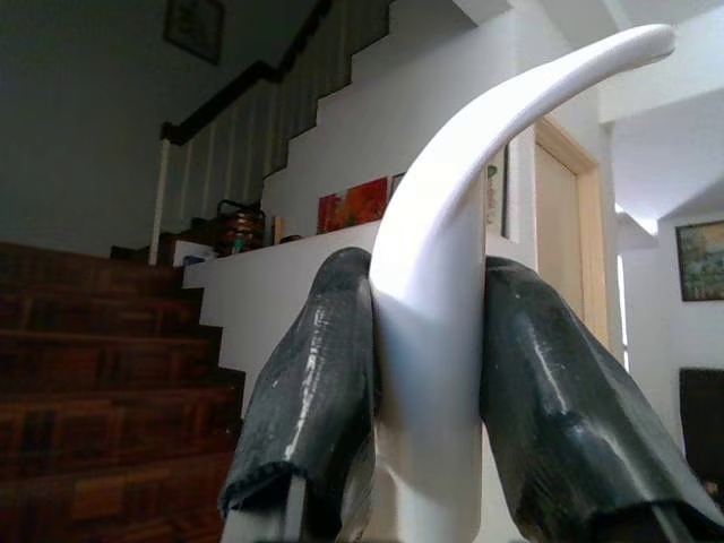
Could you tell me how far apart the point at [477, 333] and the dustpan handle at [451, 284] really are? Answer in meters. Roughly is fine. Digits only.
0.01
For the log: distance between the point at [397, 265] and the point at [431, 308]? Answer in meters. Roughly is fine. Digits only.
0.01
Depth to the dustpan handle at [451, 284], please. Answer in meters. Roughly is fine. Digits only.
0.07
